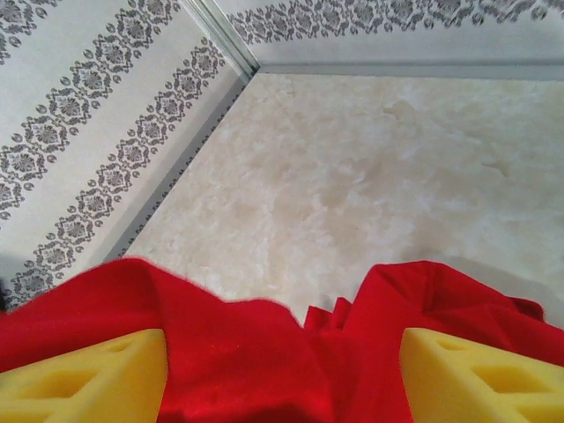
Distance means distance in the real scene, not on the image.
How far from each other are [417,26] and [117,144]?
1.773 feet

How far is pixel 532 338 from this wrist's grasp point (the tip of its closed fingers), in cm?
21.4

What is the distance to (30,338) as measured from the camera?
0.082 m

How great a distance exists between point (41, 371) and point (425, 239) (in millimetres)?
336

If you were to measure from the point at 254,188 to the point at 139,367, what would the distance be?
46.1cm

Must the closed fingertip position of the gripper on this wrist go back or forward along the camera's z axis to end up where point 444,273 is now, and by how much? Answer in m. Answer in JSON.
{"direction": "forward", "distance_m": 0.199}

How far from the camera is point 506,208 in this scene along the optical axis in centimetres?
31.7

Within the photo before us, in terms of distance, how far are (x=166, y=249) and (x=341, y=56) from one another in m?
0.435

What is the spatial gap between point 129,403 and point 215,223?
18.73 inches

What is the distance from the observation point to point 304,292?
1.282 ft

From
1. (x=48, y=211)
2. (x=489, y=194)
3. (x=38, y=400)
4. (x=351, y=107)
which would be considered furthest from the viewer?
(x=48, y=211)

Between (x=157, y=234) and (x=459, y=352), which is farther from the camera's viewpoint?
(x=157, y=234)

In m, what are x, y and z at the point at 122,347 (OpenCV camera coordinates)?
(-0.037, 0.031, 0.079)

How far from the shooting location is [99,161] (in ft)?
2.097

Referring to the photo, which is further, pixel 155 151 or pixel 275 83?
pixel 155 151

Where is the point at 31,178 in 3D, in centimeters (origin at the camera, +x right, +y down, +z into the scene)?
(-42.3, -6.2, 57.8)

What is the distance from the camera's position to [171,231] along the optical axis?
1.953 ft

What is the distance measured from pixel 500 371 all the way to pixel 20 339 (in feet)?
0.354

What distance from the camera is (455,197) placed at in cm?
34.9

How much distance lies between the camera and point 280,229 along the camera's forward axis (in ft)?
1.502

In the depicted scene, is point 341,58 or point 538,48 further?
point 341,58

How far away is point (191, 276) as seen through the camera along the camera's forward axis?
510 millimetres

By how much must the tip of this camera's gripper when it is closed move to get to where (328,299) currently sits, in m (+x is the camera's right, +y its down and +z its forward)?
(0.048, 0.054, 0.277)

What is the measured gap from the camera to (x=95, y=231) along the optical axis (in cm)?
67.2

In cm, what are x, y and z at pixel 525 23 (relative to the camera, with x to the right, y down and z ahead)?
(26.0, -20.5, 36.7)

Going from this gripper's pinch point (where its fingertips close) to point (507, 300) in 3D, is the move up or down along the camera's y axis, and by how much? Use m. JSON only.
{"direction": "down", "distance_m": 0.028}

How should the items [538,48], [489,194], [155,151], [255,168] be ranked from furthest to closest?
[155,151] → [255,168] → [538,48] → [489,194]
